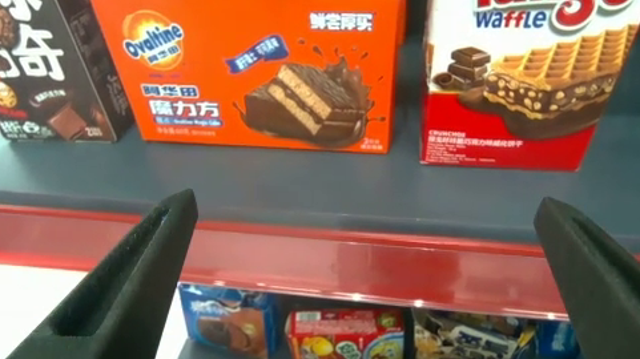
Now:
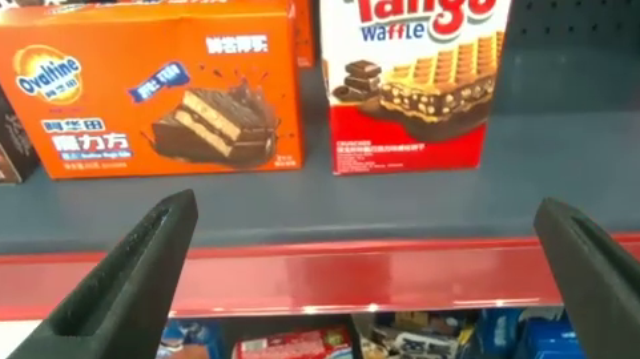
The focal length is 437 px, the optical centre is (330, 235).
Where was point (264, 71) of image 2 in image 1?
[364, 51]
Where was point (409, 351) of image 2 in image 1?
[463, 344]
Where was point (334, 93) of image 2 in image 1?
[435, 80]
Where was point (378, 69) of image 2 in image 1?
[487, 58]
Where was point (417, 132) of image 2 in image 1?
[517, 128]
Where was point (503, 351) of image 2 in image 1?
[560, 357]
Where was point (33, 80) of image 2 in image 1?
[139, 44]
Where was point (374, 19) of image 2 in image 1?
[492, 4]
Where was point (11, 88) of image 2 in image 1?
[117, 50]
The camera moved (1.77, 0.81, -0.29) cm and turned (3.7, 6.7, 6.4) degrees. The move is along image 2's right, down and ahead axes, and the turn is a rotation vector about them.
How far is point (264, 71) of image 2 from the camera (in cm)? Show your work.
Match in image 1: (364, 51)
Lens distortion: small
Without the rotation = (364, 51) rotated by (-3.7, -6.7, -6.4) degrees = (294, 84)
Shift in x = 294 - 264 = 30 px
Pixels from centre = 294 - 330 = -36 px
Depth = (focal length * move right - pixels from centre * move ahead) / shift = (437 * 1.77 - (-36) * (-0.29)) / 30 = (773.49 - 10.44) / 30 = 763.05 / 30 = 25.4 cm
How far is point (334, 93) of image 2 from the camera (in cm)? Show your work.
Match in image 1: (435, 80)
Lens distortion: small
Without the rotation = (435, 80) rotated by (-3.7, -6.7, -6.4) degrees = (365, 106)
Shift in x = 365 - 334 = 31 px
Pixels from centre = 365 - 330 = 35 px
Depth = (focal length * move right - pixels from centre * move ahead) / shift = (437 * 1.77 - 35 * (-0.29)) / 31 = (773.49 - (-10.15)) / 31 = 783.64 / 31 = 25.3 cm
